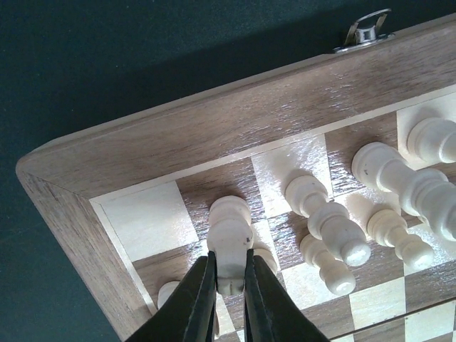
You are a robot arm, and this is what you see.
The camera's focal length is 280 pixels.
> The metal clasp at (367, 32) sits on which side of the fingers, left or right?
right
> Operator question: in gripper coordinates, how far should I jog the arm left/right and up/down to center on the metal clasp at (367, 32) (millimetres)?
right: 52, then up: 74
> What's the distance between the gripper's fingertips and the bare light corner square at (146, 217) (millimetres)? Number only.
41
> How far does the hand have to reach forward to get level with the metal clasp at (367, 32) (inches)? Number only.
1.9
